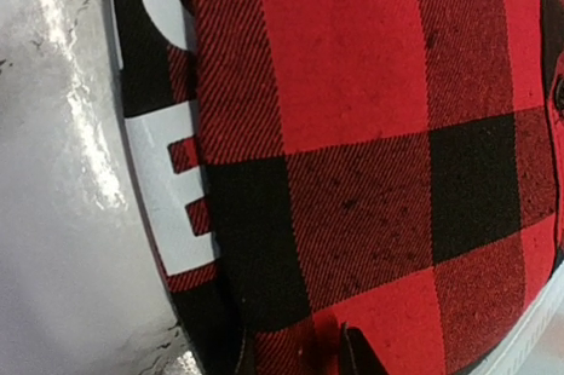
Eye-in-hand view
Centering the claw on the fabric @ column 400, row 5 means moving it 1.0 in to the right and 3.0 in up.
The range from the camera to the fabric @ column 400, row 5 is 3.6 in.
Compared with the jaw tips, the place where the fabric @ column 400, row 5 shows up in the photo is higher.
